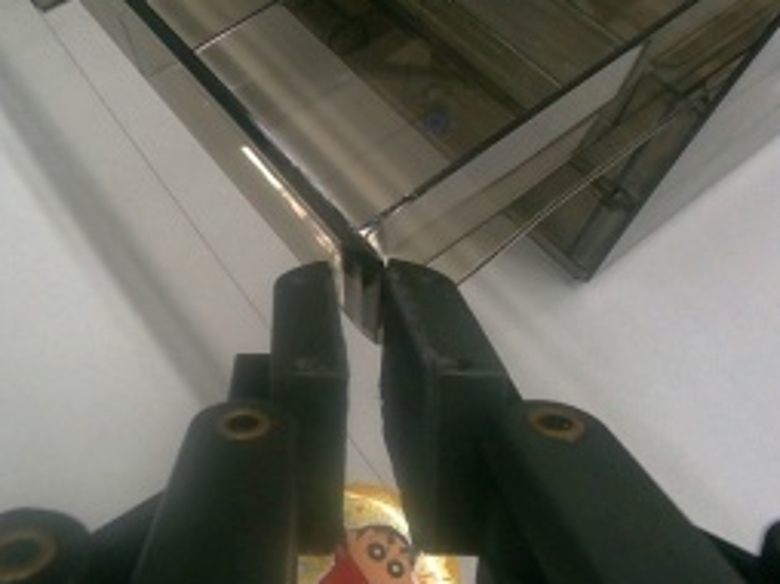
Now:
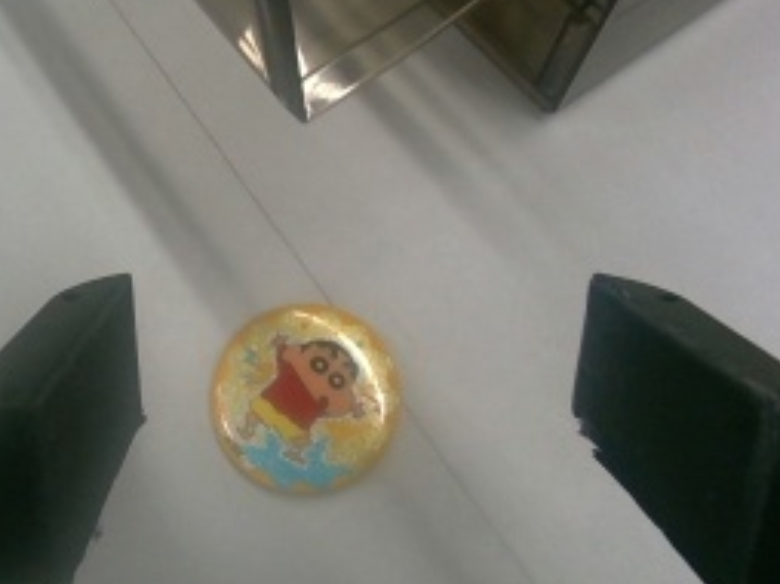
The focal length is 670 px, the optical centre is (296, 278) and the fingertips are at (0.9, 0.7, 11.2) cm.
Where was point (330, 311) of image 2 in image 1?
[384, 493]
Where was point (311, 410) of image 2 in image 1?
out of view
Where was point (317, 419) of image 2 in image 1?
out of view
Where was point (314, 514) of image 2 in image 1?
out of view
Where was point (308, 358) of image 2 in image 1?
[365, 544]
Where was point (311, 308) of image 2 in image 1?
[365, 490]
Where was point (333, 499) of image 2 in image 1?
out of view
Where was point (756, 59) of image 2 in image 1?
[774, 223]
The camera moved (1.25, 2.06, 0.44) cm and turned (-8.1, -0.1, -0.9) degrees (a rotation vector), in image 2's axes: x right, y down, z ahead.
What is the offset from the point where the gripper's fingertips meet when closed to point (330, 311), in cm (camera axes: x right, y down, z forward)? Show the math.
In image 1: (384, 493)
Lens distortion: small
Without the rotation = (384, 493) rotated by (8.1, 0.1, 0.9) degrees = (380, 394)
Parallax in y = 394 − 311 = 83 px
Pixels from centre = 394 − 278 = 116 px
Depth = (focal length × move down − pixels from centre × move ahead) ÷ parallax = (670 × 2.06 − 116 × 0.44) ÷ 83 = (1380.2 − 51.04) ÷ 83 = 1329.16 ÷ 83 = 16.0 cm
Right of the camera = (x − centre x) × depth ÷ focal length = (330 − 296) × 16.0 ÷ 670 = 0.8 cm
Down from the camera = (y − centre y) × depth ÷ focal length = (311 − 278) × 16.0 ÷ 670 = 0.8 cm
From the fingertips = (right, down, depth) − fingertips = (0.8, 0.8, 16.0) − (0.9, 0.7, 11.2) = (-0.1, 0.1, 4.8) cm
Would closing now pinch that exact spot? no
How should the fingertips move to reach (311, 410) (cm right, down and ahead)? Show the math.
In image 1: out of view, so can't triangulate
Depth ≈ 15.1 cm
Right of the camera = (x − centre x) × depth ÷ focal length = (311 − 296) × 15.1 ÷ 670 = 0.3 cm
Down from the camera = (y − centre y) × depth ÷ focal length = (410 − 278) × 15.1 ÷ 670 = 3.0 cm
From the fingertips = (right, down, depth) − fingertips = (0.3, 3.0, 15.1) − (0.9, 0.7, 11.2) = (-0.6, 2.3, 3.9) cm
Would closing now pinch that exact spot? no
